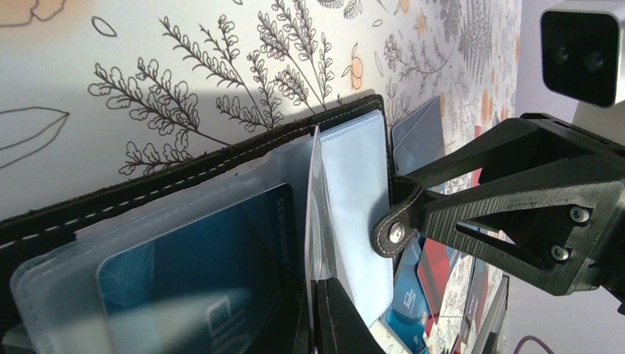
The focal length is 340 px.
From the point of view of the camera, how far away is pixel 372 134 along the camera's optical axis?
137 millimetres

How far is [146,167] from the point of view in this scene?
0.074 metres

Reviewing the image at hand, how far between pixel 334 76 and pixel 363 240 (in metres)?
0.067

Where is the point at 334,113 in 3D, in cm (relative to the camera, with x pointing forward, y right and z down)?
(13.0, 0.9, -2.4)

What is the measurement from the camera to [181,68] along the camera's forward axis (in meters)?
0.079

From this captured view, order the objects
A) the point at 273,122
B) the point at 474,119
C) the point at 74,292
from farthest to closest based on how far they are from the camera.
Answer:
1. the point at 474,119
2. the point at 273,122
3. the point at 74,292

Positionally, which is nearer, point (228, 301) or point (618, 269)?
point (228, 301)

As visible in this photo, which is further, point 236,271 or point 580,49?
point 580,49

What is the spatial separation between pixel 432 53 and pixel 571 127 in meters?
0.092

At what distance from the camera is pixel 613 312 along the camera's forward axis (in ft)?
2.093

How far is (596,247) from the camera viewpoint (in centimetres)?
14.9

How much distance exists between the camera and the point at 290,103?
112 millimetres

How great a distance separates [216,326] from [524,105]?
75.2cm

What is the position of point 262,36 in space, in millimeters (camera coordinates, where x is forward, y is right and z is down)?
(99, -15, -42)

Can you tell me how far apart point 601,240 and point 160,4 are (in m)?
0.188

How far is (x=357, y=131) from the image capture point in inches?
5.10

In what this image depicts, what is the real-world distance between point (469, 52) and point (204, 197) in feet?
1.012

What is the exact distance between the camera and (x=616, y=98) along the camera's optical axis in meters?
0.145

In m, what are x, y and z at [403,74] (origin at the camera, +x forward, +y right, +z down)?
(0.187, 0.050, -0.057)

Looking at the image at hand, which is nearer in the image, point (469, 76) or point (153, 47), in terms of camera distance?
point (153, 47)

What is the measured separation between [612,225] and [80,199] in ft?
0.623

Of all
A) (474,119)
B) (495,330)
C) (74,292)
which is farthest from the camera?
(495,330)

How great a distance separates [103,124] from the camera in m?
0.066
